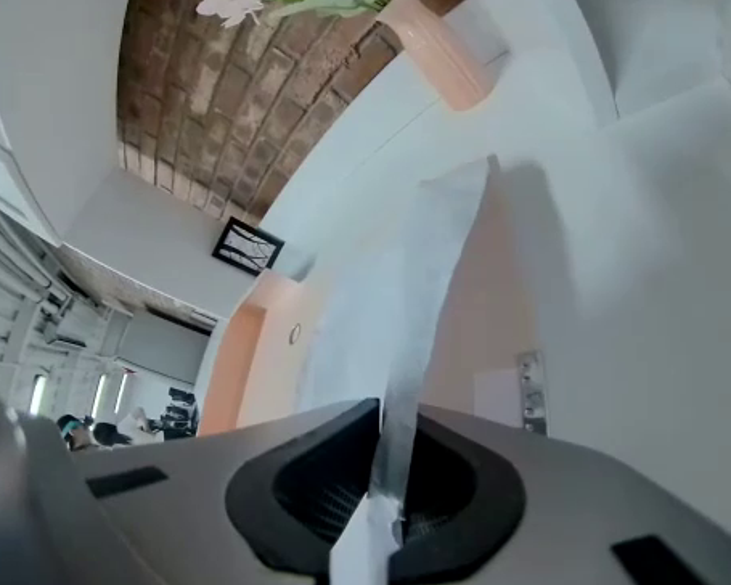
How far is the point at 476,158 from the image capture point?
168 millimetres

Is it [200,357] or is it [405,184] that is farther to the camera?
[200,357]

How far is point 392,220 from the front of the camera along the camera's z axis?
22.7 cm

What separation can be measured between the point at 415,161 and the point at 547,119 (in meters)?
0.15

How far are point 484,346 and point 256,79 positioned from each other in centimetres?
53.1

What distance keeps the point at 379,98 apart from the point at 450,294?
1.027ft

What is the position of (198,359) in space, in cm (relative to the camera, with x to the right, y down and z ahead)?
(-168.1, 67.6, 217.4)

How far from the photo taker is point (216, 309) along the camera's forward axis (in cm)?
55.0

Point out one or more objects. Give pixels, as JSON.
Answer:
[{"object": "paper", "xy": [408, 288]}]

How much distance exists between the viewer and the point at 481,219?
14.0cm

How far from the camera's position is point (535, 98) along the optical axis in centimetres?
13.6

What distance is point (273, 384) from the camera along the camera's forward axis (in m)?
0.30

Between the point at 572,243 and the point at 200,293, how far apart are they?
0.67 metres

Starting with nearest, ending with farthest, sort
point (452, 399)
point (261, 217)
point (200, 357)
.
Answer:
point (452, 399), point (261, 217), point (200, 357)

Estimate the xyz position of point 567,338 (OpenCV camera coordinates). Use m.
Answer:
(0.082, 0.020, 0.080)

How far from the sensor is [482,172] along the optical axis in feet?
0.49

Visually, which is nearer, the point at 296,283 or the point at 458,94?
the point at 458,94

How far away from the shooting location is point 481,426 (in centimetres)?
8.1
